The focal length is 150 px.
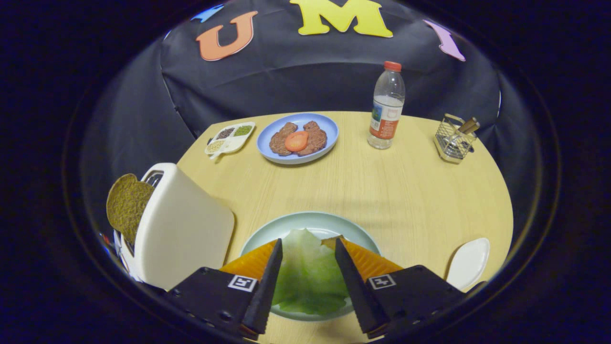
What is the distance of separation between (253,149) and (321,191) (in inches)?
9.45

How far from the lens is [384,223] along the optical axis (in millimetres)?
222

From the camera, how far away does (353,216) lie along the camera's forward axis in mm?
241

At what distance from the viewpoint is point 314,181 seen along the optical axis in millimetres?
305

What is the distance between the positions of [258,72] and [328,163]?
536 millimetres

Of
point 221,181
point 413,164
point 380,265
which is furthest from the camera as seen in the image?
point 221,181

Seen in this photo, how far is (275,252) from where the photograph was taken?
11.4 cm

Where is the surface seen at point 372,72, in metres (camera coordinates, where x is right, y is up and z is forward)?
(0.238, 0.451, 0.422)

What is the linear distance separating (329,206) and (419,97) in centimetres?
66.2

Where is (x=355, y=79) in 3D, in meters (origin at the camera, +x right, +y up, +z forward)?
(0.175, 0.425, 0.463)

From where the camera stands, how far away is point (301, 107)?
0.60 metres

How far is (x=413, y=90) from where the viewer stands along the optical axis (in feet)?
1.42

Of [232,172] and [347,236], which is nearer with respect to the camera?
[347,236]

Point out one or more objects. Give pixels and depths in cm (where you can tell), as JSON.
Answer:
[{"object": "small seasoning dish", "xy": [230, 137], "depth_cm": 42.7}, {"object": "water bottle", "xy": [386, 107]}, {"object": "pale green lettuce leaf", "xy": [307, 277]}, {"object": "light green plate", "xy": [305, 220], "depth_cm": 22.6}, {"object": "blue plate", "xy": [329, 129], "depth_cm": 38.9}, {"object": "white toaster", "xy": [184, 229]}]

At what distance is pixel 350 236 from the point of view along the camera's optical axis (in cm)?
19.9

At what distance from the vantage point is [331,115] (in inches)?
18.63

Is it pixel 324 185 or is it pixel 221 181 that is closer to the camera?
pixel 324 185

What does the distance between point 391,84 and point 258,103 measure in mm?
567
